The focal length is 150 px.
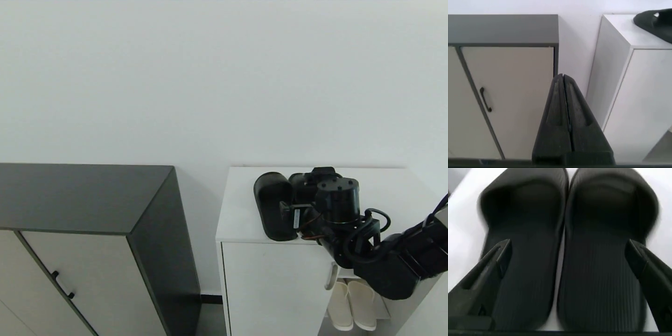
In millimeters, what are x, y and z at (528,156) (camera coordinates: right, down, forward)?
(-146, 329, 698)

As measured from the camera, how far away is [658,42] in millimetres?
380

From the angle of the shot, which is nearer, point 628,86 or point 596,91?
point 628,86

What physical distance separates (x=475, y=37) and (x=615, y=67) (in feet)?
1.26

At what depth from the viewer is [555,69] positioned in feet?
1.31

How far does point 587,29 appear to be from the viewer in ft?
1.99

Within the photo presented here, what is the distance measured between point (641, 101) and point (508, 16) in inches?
20.30

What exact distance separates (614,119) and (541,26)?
1.243 ft

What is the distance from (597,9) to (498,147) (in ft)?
2.21

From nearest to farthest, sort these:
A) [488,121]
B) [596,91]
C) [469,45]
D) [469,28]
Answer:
[469,45] < [469,28] < [488,121] < [596,91]

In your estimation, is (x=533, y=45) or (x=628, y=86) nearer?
(x=533, y=45)

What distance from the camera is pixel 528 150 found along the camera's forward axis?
0.66 m

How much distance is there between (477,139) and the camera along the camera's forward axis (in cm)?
61.2

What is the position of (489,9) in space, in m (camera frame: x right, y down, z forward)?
(-0.255, -0.269, 0.550)

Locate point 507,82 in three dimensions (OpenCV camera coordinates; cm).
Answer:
(-14.7, -0.4, 42.2)

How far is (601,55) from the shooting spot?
1.897 feet

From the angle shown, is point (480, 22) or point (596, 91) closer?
point (480, 22)

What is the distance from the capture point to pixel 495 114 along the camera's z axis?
0.51m

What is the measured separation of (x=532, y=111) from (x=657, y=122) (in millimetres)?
428

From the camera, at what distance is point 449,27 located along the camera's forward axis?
437mm

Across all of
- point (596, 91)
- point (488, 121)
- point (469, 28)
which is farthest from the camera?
point (596, 91)

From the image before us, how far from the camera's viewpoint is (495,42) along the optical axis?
357 millimetres

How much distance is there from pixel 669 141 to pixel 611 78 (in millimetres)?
626
